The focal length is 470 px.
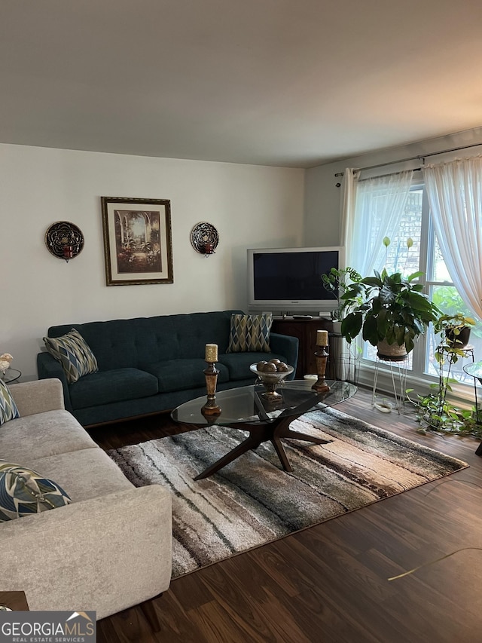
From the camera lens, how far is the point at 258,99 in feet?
9.82

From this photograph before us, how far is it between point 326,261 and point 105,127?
2.56 meters

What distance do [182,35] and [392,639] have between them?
8.64 feet

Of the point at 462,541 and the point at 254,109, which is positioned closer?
the point at 462,541

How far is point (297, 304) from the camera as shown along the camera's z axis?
16.8ft

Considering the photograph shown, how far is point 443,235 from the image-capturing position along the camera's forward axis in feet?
13.7

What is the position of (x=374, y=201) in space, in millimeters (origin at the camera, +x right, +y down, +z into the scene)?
(1398, -1253, 4898)

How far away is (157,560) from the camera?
168 centimetres

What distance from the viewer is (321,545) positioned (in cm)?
237

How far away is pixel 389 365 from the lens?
4.95 metres

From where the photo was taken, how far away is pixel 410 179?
4469mm

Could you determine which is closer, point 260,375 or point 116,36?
point 116,36

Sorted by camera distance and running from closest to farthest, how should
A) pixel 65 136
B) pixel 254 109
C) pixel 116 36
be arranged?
pixel 116 36
pixel 254 109
pixel 65 136

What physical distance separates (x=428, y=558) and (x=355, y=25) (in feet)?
8.09

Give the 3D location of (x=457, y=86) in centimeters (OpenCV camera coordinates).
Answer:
(130, -141, 281)

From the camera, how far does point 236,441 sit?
3.67 metres

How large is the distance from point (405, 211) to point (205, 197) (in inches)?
82.5

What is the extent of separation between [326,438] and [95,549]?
2454mm

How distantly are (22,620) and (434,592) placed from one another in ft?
5.54

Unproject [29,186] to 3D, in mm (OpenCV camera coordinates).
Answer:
(-1882, -1201, 4172)

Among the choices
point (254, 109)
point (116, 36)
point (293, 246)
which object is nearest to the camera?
point (116, 36)

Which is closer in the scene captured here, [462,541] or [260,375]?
[462,541]

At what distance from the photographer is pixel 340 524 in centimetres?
255
